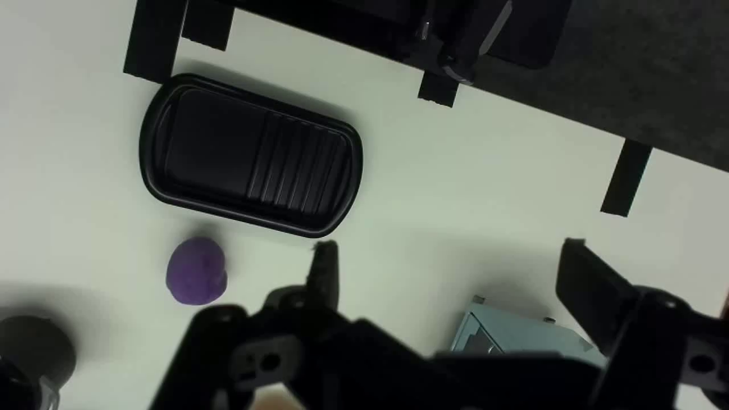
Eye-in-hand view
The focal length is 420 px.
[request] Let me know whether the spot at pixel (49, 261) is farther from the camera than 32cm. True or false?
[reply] true
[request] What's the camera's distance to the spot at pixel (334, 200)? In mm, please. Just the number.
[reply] 534
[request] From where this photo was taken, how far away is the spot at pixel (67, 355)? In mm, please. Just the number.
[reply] 526
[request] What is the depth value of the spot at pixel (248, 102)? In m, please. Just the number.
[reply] 0.489
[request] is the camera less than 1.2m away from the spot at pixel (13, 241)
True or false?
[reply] true
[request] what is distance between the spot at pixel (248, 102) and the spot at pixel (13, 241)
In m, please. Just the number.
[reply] 0.326
